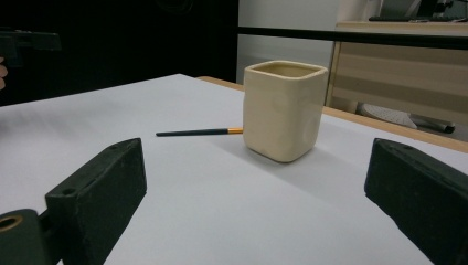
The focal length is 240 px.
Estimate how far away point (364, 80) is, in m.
1.340
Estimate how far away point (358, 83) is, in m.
1.371
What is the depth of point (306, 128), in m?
0.280
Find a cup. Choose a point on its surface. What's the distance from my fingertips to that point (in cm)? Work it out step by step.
Where the fingertips would meet: at (252, 146), depth: about 11.2 cm
Cup: at (285, 85), depth: about 24.5 cm
Ahead = object depth - fingertip depth = 24.5 - 11.2 = 13.3 cm
Right of the fingertips: about 4.4 cm
Down from the fingertips: about -5.4 cm
Total distance = sqrt(ahead^2 + right^2 + down^2) = sqrt(13.3^2 + 4.4^2 + (-5.4)^2) = 15.0 cm
